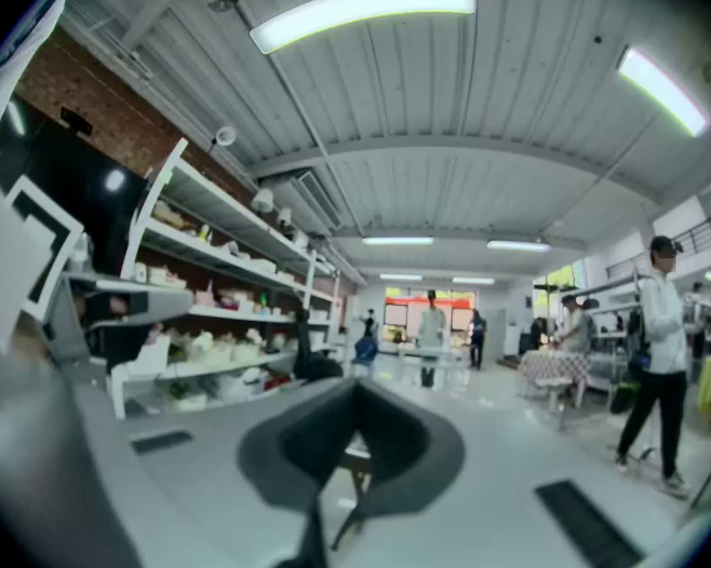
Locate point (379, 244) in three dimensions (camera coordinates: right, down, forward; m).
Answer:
(0.558, -0.943, 4.311)

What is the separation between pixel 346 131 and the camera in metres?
1.633

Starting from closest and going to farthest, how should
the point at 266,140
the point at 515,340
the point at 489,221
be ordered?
1. the point at 266,140
2. the point at 489,221
3. the point at 515,340

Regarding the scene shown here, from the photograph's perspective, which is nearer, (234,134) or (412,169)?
(234,134)

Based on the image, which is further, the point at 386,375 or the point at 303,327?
the point at 386,375

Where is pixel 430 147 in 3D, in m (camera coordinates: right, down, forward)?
(0.704, -1.291, 1.468)

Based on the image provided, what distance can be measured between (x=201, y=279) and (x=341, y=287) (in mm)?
4508

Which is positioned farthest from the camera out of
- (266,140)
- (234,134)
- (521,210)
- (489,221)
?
(489,221)

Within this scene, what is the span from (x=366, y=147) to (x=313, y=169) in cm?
86.5

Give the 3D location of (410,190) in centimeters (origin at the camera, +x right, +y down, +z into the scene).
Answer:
(77.5, -133.0, 242.9)

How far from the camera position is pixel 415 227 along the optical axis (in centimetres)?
338.2

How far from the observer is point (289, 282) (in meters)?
2.078

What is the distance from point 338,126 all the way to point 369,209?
1.548 meters

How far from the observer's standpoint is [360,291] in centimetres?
681.5

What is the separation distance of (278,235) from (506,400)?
4025mm

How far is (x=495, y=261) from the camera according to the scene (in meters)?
4.170

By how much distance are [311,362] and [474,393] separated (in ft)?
9.267

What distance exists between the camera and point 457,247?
152.73 inches

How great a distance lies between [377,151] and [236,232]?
5.623 feet

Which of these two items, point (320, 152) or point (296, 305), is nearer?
point (320, 152)

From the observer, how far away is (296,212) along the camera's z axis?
2688 millimetres

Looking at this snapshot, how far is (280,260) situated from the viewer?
270.9cm

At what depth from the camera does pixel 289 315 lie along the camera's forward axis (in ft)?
7.672
